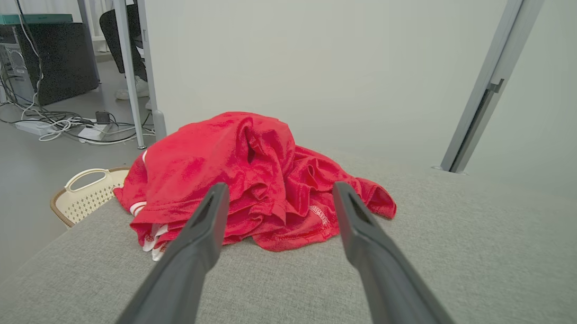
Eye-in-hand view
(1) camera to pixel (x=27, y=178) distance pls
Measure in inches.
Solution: 36.4 in
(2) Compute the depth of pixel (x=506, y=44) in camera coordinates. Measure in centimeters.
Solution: 60.0 cm
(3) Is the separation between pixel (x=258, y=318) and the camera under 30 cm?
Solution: yes
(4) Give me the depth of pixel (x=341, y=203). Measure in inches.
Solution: 3.5 in
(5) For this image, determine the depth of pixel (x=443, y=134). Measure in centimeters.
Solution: 71.7 cm
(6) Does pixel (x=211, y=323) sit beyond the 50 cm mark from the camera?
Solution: no
